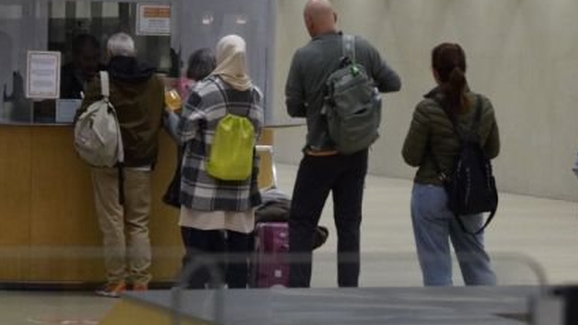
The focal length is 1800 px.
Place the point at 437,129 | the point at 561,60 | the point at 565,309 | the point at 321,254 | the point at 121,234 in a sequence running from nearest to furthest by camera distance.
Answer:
1. the point at 565,309
2. the point at 321,254
3. the point at 437,129
4. the point at 121,234
5. the point at 561,60

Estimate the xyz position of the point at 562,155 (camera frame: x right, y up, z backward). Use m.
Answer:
(3.10, 0.08, -20.35)

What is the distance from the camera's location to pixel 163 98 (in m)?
10.5

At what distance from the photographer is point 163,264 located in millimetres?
3575

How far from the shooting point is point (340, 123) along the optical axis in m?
8.89

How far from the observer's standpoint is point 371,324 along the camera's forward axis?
12.2 ft

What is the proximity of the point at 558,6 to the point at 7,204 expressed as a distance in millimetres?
10753

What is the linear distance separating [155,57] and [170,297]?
721 cm

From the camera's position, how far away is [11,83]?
36.1ft

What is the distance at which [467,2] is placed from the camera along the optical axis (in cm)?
2231

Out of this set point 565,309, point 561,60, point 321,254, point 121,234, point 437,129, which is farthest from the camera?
point 561,60

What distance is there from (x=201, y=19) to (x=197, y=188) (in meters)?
2.29

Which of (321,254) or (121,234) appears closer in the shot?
(321,254)

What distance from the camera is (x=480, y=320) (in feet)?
11.1

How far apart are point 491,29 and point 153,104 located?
38.9 feet

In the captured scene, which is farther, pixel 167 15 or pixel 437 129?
pixel 167 15

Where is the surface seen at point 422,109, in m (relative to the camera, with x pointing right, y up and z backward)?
(0.64, 0.25, -8.58)

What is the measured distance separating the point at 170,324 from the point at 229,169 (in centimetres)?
511

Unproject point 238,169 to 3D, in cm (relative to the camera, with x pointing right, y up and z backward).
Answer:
(-25, -3, -904)

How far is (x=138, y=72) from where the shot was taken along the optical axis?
10.4m

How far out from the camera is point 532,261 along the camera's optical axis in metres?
3.04

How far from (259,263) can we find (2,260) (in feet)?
1.69

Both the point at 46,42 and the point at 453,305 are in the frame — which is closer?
the point at 453,305
